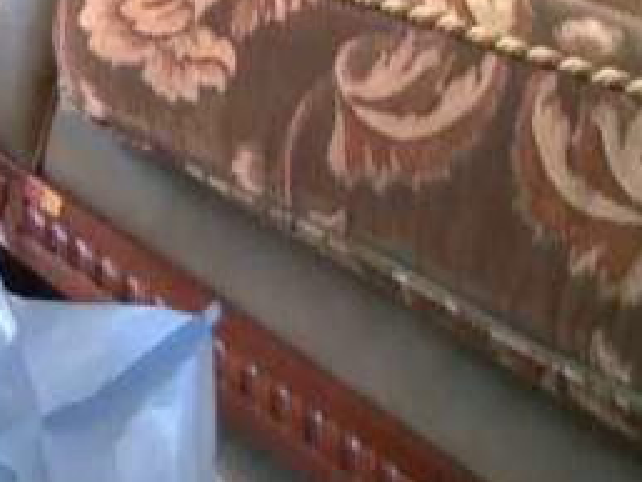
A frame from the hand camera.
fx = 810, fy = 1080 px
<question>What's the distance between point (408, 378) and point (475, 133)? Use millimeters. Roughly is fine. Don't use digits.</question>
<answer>one hundred ninety-five millimetres</answer>
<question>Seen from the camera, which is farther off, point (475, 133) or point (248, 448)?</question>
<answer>point (248, 448)</answer>
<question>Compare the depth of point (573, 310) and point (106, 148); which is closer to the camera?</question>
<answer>point (573, 310)</answer>
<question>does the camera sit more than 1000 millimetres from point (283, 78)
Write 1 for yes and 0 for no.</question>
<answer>0</answer>
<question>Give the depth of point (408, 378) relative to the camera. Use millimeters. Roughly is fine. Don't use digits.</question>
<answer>seven hundred eighty-eight millimetres</answer>
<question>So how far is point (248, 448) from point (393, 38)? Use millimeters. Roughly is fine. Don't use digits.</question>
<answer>four hundred nineteen millimetres</answer>
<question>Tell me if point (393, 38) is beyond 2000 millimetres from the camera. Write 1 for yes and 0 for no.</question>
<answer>0</answer>
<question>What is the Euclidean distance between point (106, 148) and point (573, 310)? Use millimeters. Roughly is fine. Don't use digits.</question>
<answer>five hundred millimetres</answer>
